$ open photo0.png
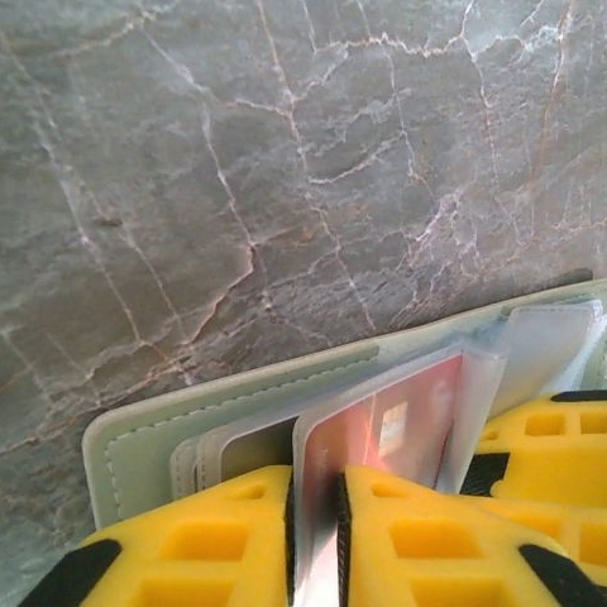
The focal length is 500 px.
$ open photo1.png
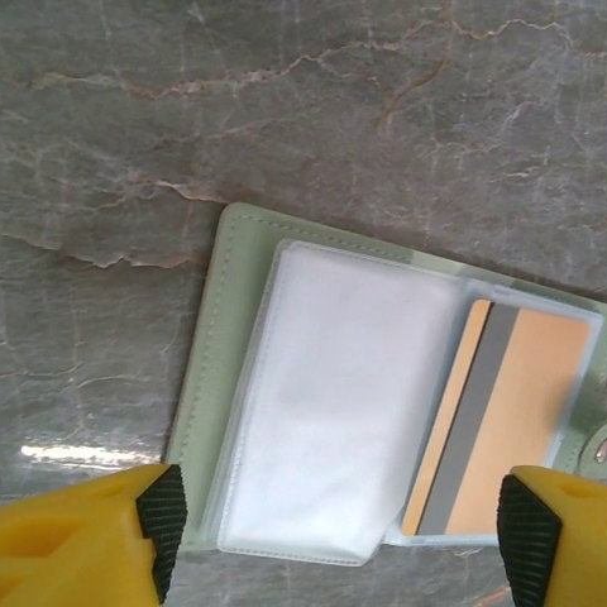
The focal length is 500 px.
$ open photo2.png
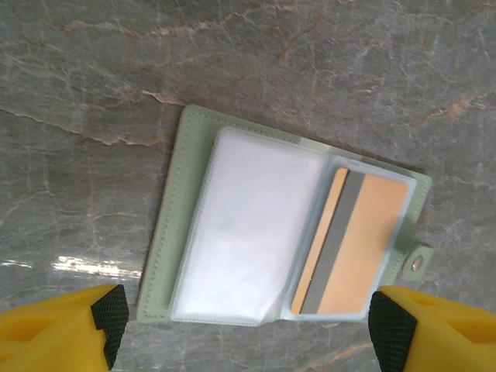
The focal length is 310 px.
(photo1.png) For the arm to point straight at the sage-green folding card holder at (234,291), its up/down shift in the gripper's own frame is 1.4 cm up.
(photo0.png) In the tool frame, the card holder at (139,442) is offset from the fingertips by 2.9 cm left, 1.7 cm up and 0.8 cm back.
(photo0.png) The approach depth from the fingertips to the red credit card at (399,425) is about 1.3 cm.
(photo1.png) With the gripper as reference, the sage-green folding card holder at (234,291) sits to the left.
